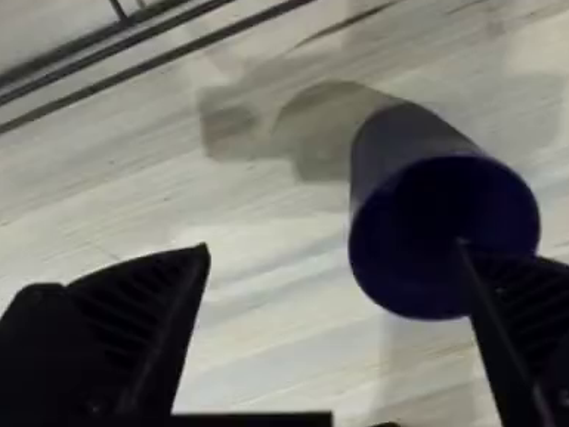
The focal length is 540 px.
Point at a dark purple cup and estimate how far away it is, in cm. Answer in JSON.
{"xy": [438, 197], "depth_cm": 29.3}
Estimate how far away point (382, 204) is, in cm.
30.4
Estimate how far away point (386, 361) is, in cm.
37.4
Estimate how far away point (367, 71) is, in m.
0.283
